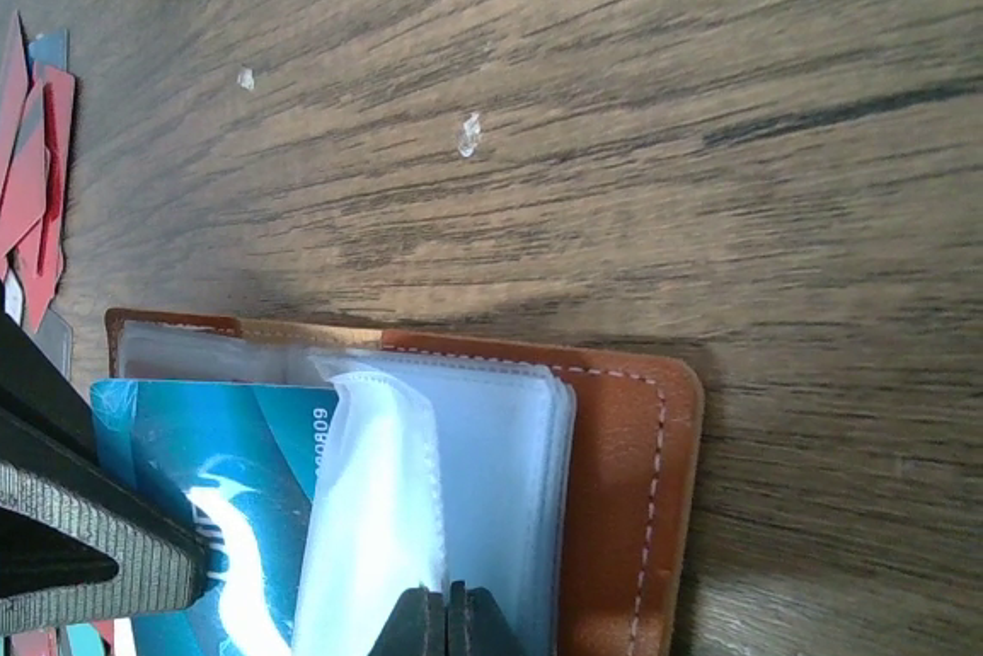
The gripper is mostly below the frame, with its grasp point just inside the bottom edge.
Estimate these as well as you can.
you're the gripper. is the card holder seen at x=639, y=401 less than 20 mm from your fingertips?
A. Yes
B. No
B. No
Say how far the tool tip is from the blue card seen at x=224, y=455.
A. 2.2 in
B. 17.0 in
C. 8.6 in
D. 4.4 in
A. 2.2 in
